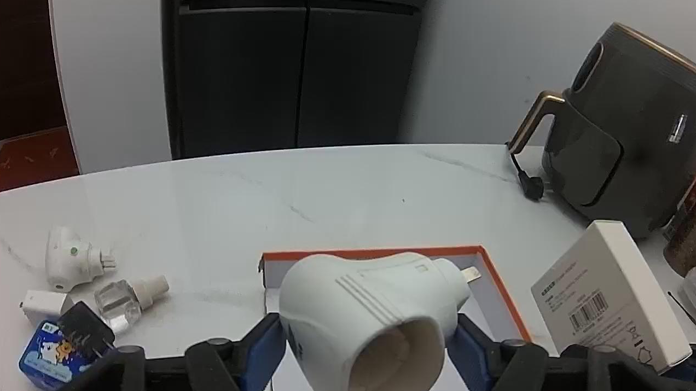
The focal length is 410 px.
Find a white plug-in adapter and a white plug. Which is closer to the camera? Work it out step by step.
White plug-in adapter: pixel (369, 327), depth ≈ 10.9 cm
White plug: pixel (71, 256), depth ≈ 32.9 cm
Depths: 10.9 < 32.9
Closer to the camera: white plug-in adapter
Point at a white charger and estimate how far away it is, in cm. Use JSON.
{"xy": [44, 302], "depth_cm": 28.5}
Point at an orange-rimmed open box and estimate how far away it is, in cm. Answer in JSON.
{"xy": [500, 294], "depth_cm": 39.0}
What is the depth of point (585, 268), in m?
0.17
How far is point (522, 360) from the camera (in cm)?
9.2
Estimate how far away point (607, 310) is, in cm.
15.7
